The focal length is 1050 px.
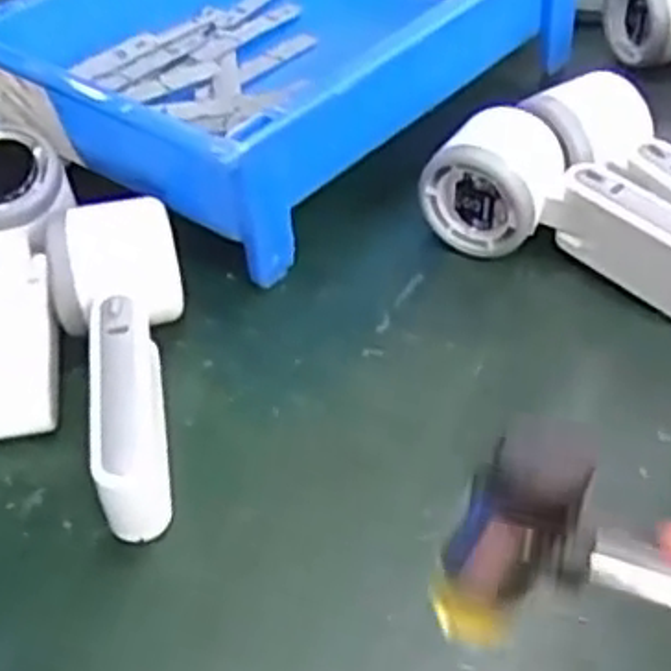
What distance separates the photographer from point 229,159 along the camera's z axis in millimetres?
455

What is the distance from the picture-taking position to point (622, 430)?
42.1cm

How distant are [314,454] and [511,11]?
304mm

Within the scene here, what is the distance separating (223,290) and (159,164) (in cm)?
6.7

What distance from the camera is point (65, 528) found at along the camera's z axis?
414 mm

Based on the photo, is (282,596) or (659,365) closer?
(282,596)

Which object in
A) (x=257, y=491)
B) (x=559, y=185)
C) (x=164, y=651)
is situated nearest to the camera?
(x=164, y=651)

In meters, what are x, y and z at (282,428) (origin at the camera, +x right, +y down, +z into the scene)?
(-0.022, 0.040, 0.447)

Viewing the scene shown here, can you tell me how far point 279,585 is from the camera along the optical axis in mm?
394

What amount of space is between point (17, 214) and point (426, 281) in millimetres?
198

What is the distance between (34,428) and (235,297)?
0.388ft

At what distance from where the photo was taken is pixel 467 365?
18.16 inches

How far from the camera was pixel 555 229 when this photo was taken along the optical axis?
1.646ft

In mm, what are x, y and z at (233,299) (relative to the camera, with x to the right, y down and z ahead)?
(-50, -18, 515)

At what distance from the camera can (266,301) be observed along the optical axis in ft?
1.68

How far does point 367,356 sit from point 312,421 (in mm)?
46

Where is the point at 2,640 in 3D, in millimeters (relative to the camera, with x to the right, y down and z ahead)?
(-120, 110, 382)

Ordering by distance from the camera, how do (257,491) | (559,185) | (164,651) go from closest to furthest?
(164,651) < (257,491) < (559,185)

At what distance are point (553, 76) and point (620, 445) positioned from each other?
1.067 ft

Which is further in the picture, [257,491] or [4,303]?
[4,303]

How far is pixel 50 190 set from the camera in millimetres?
509

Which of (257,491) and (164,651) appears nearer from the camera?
(164,651)

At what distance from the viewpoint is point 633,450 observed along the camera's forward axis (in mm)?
412
